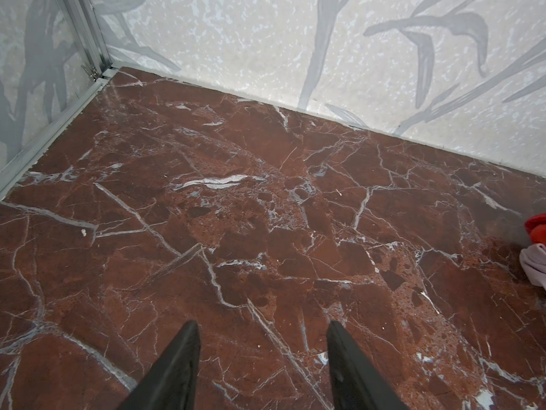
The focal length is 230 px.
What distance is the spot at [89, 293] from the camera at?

8.6 in

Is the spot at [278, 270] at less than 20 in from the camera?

yes

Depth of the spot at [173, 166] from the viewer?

12.3 in

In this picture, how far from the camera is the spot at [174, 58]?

16.5 in

